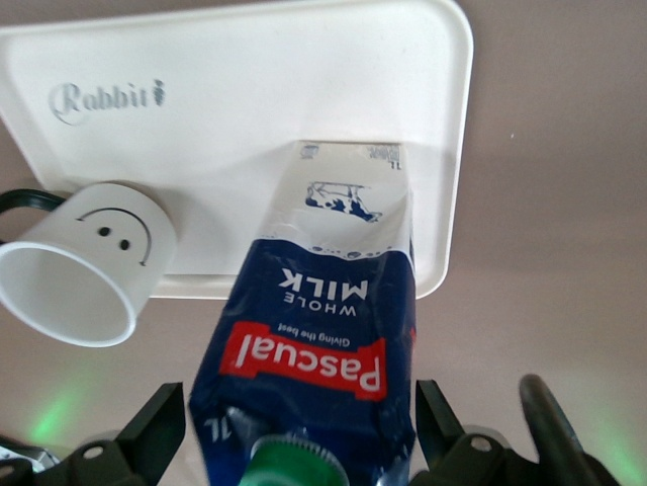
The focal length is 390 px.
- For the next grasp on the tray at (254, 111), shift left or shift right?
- left
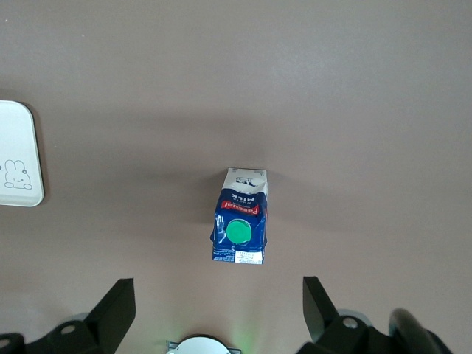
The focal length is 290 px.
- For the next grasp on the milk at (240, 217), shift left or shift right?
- right
